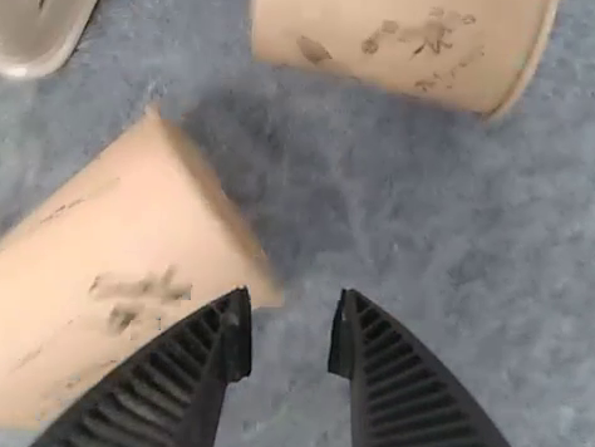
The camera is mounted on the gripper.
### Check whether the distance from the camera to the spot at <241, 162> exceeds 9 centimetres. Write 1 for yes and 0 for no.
1

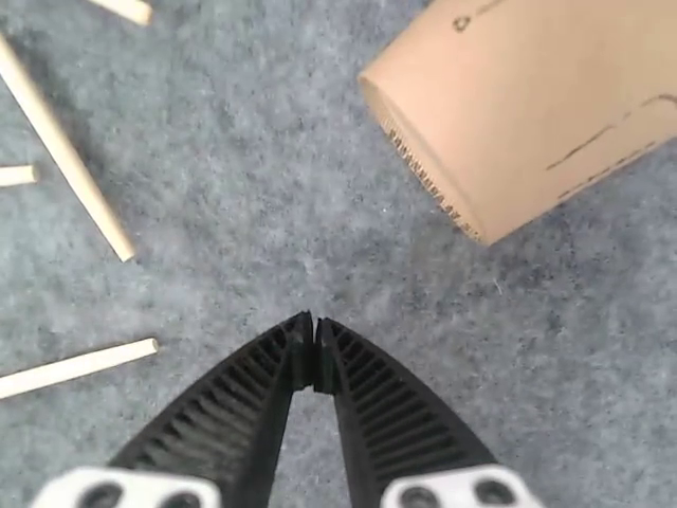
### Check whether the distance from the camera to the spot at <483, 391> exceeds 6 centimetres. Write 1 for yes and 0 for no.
1

